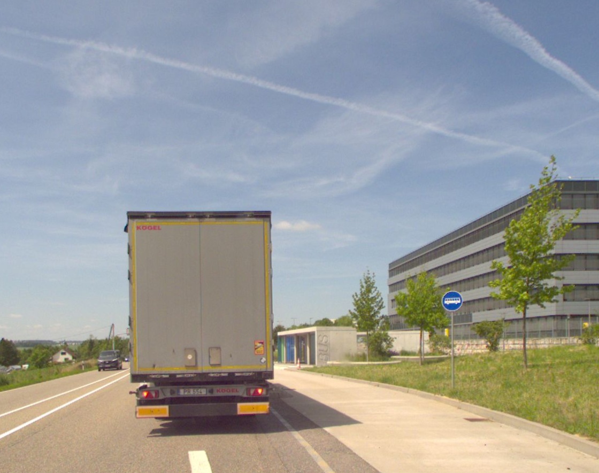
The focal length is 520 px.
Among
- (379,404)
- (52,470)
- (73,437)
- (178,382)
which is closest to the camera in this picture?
(52,470)

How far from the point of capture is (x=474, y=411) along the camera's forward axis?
11.9 m

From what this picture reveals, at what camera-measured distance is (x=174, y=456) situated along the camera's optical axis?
6805 millimetres

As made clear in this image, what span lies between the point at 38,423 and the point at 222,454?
18.7 feet

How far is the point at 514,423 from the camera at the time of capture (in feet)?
32.4

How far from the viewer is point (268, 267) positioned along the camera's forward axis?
923 centimetres

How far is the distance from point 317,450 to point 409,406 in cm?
636

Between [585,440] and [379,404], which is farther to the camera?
[379,404]

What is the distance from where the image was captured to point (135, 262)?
8922 millimetres

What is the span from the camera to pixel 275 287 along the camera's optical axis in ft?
30.7

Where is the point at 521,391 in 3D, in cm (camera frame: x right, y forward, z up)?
(520, 1250, -366)

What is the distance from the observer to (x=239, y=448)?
739cm

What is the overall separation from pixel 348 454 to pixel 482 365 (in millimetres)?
14150

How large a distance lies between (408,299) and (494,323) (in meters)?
13.4

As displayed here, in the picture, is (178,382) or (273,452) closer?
(273,452)

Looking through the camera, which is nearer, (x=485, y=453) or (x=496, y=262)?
(x=485, y=453)

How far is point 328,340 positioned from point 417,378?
21157 mm

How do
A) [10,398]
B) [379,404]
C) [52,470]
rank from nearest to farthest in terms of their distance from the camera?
[52,470] → [379,404] → [10,398]

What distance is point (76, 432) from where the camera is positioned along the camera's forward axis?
9.02m

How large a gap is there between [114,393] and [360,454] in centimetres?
1369

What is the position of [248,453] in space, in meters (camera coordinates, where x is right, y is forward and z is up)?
(-0.74, 7.01, -3.06)

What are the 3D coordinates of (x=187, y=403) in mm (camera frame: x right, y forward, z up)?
(-2206, 9545, -3183)

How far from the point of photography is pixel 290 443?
7.99 meters
